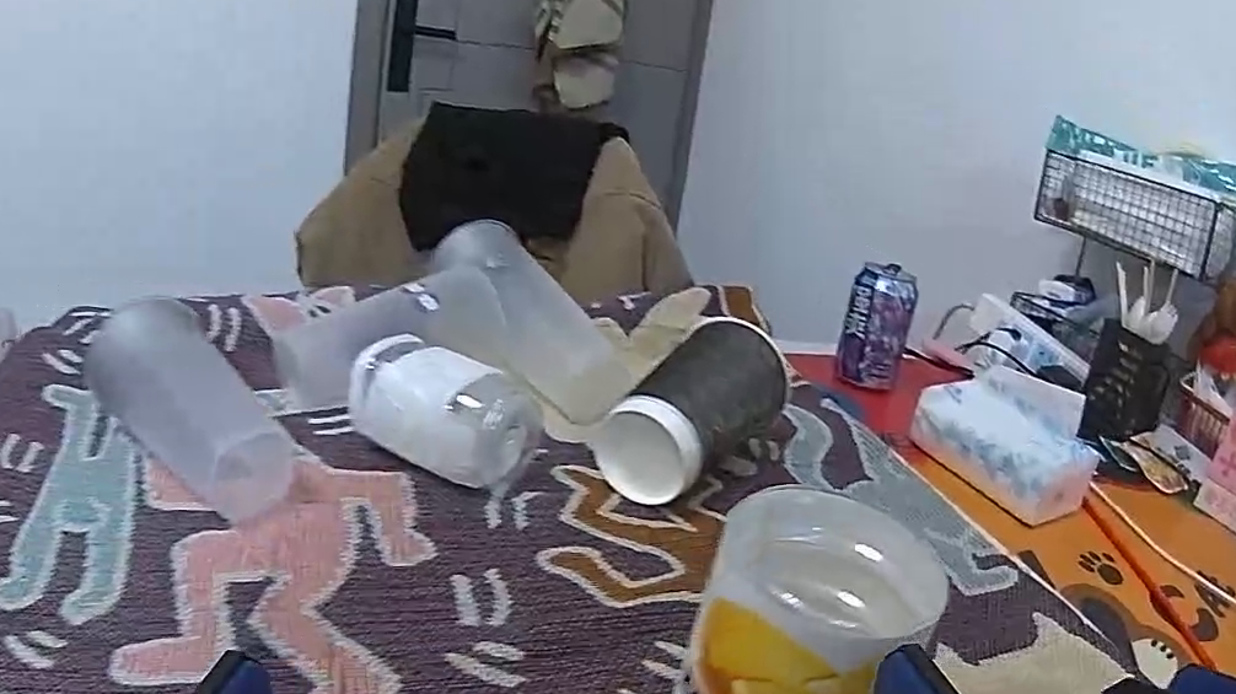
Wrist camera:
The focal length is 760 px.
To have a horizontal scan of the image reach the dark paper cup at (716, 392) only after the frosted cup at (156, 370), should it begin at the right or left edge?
left
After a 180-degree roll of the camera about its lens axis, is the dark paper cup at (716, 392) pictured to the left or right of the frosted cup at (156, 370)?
left
